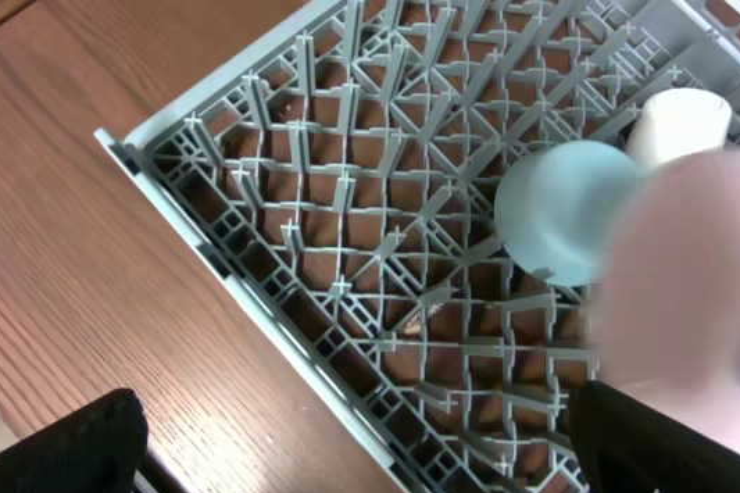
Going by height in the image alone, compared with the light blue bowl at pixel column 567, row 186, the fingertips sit lower.
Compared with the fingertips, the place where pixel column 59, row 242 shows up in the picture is higher.
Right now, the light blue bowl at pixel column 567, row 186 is 12 inches from the gripper tips.
